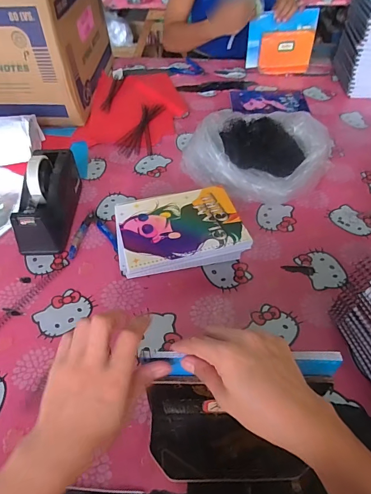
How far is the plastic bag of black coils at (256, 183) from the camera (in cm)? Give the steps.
Edge pixels: (182, 154), (330, 158)
Actual size ≈ 30.4 cm
Apparent size = √((330 - 182)² + (158 - 154)²) = 148 px
Focal length ≈ 360 px
Depth = focal length × actual size / apparent size = 360 × 30.4 / 148 = 73.9 cm
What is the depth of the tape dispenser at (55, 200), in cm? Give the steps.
Edge pixels: (62, 149), (33, 255)
Actual size ≈ 20.1 cm
Apparent size = √((62 - 33)² + (255 - 149)²) = 110 px
Depth = focal length × actual size / apparent size = 360 × 20.1 / 110 = 65.8 cm
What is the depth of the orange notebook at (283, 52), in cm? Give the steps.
Edge pixels: (259, 52), (311, 52)
Actual size ≈ 15.8 cm
Apparent size = 311 - 259 = 52 px
Depth = focal length × actual size / apparent size = 360 × 15.8 / 52 = 109.4 cm
